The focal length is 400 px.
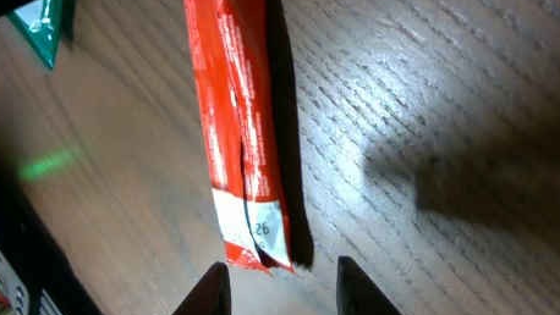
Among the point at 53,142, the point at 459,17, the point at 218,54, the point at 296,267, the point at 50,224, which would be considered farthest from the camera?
the point at 50,224

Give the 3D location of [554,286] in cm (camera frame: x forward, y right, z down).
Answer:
(9.2, 6.3, 3.0)

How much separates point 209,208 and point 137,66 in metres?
0.06

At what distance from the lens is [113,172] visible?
199 millimetres

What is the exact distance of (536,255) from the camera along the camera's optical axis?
92 mm

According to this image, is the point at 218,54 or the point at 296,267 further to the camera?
the point at 296,267

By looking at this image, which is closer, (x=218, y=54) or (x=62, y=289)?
(x=218, y=54)

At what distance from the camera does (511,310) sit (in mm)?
100

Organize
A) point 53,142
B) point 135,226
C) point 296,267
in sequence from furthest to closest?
point 53,142 → point 135,226 → point 296,267

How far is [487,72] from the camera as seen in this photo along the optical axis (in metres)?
0.08

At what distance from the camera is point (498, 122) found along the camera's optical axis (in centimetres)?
8.6

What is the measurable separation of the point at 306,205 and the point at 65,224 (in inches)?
8.15

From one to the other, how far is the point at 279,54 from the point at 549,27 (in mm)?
65

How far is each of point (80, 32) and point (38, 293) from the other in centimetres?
21.4

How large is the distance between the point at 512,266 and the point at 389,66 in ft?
0.18

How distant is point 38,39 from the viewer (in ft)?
0.57

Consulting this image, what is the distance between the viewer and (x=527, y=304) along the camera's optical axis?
97mm

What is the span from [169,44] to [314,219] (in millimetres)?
80

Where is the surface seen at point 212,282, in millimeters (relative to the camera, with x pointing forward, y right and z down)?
(80, -14, 25)

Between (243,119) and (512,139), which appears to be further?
(243,119)

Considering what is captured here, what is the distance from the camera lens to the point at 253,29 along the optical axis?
106 millimetres

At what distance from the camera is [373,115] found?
103 mm

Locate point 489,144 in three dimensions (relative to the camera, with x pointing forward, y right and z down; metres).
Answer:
(0.089, 0.047, -0.003)
